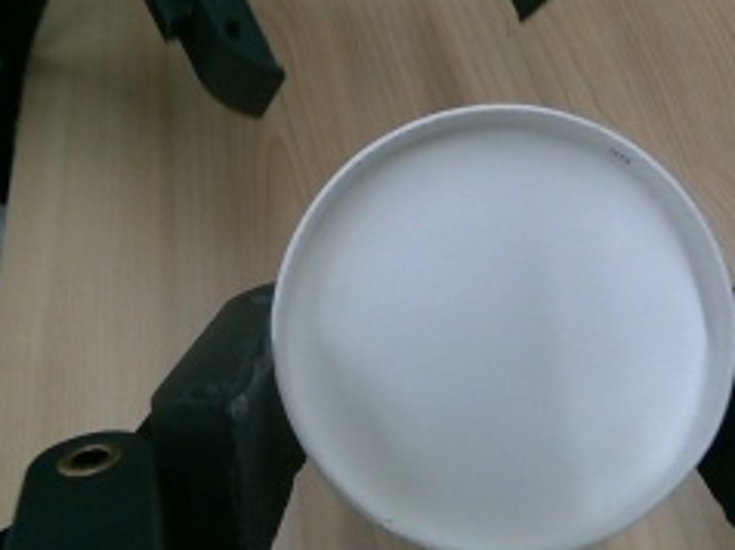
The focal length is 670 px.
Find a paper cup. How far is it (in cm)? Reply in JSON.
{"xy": [508, 332], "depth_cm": 8.1}
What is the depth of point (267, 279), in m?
0.24
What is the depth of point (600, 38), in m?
0.27
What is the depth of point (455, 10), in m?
0.29
